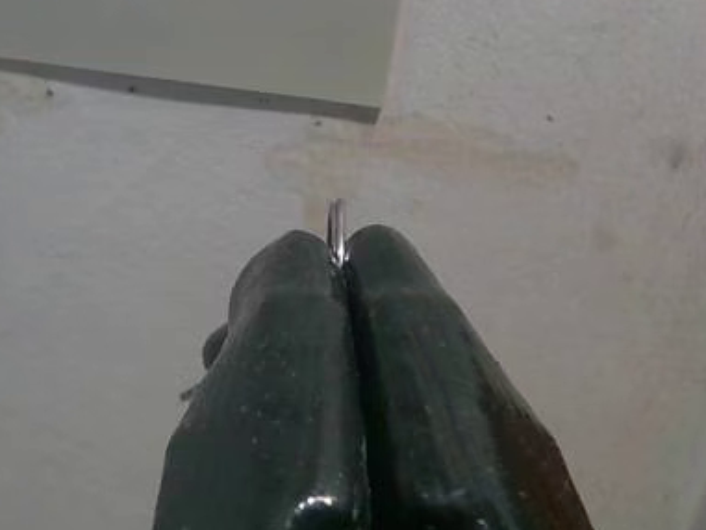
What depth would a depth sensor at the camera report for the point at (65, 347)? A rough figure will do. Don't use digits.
twenty-one inches
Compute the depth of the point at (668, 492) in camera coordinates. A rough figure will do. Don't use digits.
twenty-two inches
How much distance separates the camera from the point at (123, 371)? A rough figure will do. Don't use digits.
twenty-one inches
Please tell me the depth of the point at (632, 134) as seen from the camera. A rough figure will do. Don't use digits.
eighteen inches
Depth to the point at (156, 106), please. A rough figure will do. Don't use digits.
eighteen inches
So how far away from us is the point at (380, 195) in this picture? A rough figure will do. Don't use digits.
nineteen inches
